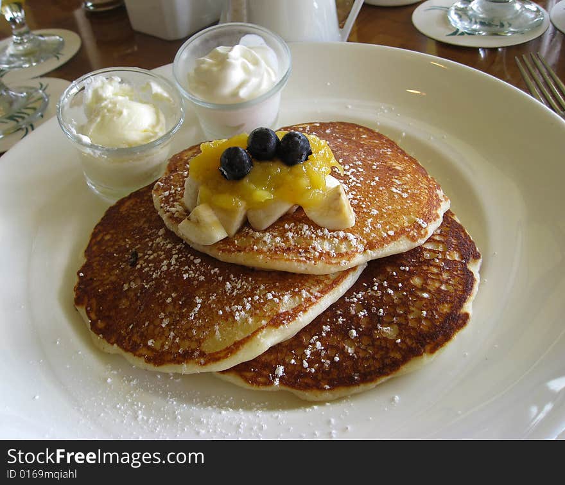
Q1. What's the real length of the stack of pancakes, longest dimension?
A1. 16.6 centimeters

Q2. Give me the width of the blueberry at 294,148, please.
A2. 1.4 centimeters

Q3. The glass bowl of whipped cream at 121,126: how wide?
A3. 5.8 centimeters

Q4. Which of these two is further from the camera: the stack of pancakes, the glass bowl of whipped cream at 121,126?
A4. the glass bowl of whipped cream

